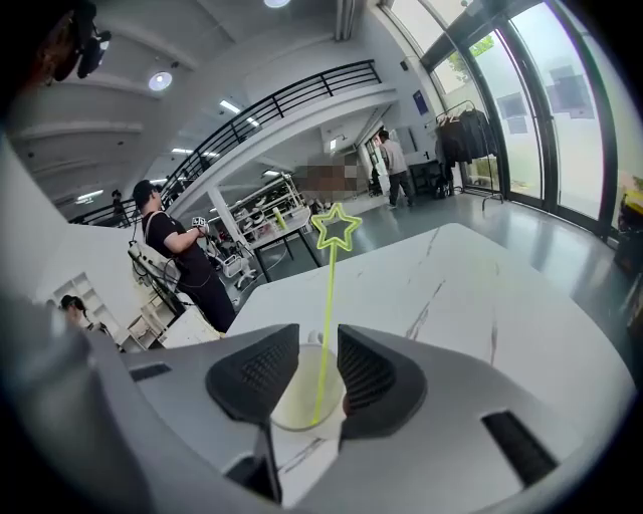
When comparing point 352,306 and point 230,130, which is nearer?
point 352,306

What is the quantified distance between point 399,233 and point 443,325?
89.99 inches

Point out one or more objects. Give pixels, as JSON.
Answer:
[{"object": "outline star", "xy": [337, 228]}, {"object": "stick", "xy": [327, 322]}]

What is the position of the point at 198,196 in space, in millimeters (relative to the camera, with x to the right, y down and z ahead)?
(-3586, -1690, 3639)

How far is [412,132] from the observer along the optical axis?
2654 mm

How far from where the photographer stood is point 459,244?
0.964 feet

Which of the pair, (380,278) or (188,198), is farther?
(188,198)

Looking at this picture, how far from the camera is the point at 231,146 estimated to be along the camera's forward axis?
11.336 ft

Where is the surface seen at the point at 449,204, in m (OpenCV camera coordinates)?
(2.310, -0.876, 2.159)

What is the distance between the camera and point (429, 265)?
0.291 meters

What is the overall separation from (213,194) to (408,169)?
5.178 m

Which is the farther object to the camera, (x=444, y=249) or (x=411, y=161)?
(x=411, y=161)

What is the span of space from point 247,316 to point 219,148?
5152 millimetres

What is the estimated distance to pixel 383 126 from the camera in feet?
13.031

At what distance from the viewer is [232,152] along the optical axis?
3055mm

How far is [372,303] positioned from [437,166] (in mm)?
3517

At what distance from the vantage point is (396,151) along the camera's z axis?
8.147 ft

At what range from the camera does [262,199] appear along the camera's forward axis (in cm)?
392.8
